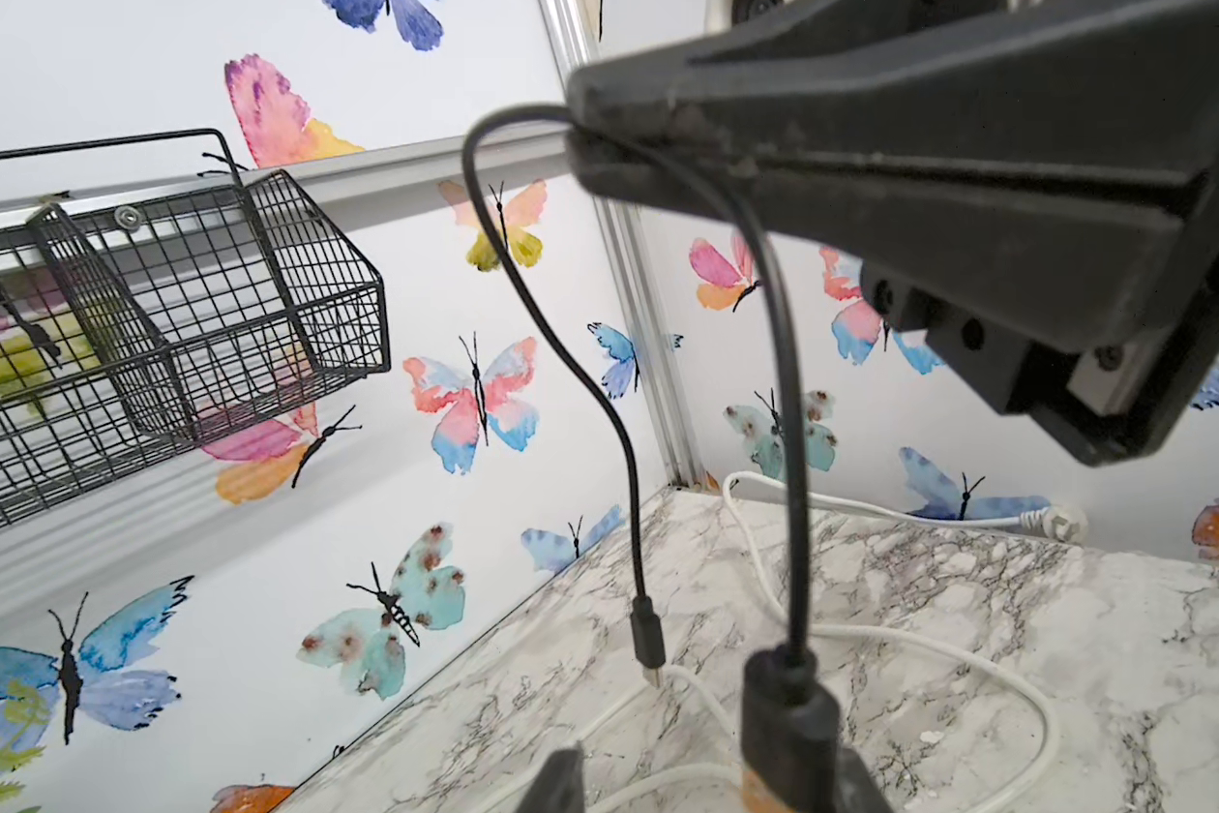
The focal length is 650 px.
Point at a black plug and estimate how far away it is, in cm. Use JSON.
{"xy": [768, 704], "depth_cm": 8.7}
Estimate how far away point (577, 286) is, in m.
0.719
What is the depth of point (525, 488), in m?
0.672
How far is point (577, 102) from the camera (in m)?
0.087
